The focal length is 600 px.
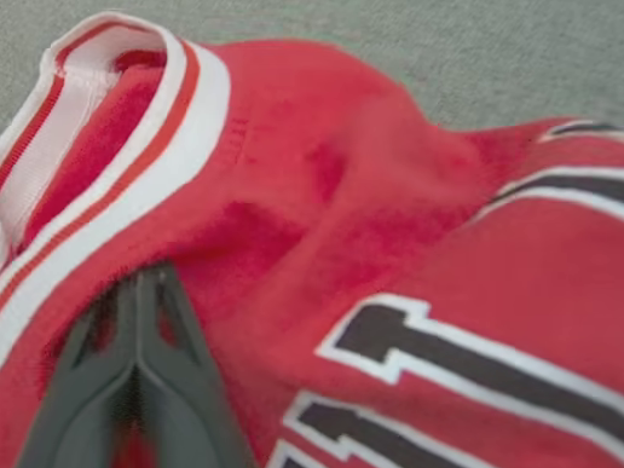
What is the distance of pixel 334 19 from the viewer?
0.21m

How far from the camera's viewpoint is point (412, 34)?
200mm

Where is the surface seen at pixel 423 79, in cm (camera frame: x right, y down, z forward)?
(3.1, -4.5, 18.9)

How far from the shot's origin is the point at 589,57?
0.19 meters

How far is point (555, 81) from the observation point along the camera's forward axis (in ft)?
0.61

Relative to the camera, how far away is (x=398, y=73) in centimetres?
19.1

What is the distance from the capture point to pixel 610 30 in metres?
0.20

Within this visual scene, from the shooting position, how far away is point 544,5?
0.20 metres

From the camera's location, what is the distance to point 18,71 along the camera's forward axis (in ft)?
0.69

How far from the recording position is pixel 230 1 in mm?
218
